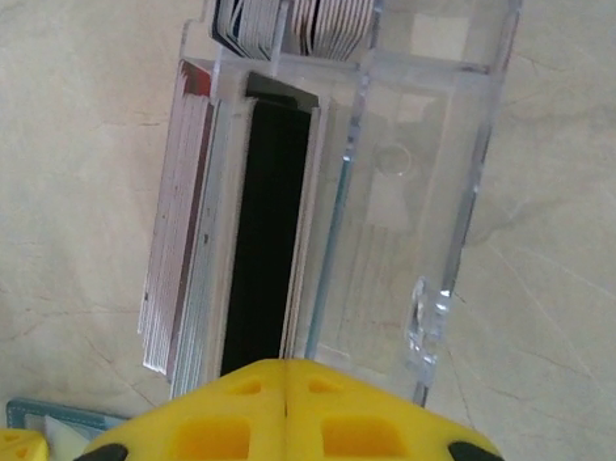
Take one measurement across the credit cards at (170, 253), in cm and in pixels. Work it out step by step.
Real size ≈ 9.3 cm
Edge pixels: (152, 370), (200, 67)
Size in the image = √((200 - 152)² + (370 - 67)²) = 307 px
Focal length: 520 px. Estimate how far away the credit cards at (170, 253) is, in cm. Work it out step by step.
Distance = focal length × real size / size in the image = 520 × 9.3 / 307 = 15.8 cm
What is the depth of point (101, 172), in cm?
22.3
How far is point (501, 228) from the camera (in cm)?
17.3
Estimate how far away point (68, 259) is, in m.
0.233
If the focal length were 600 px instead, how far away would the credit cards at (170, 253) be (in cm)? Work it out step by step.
Distance = focal length × real size / size in the image = 600 × 9.3 / 307 = 18.2 cm
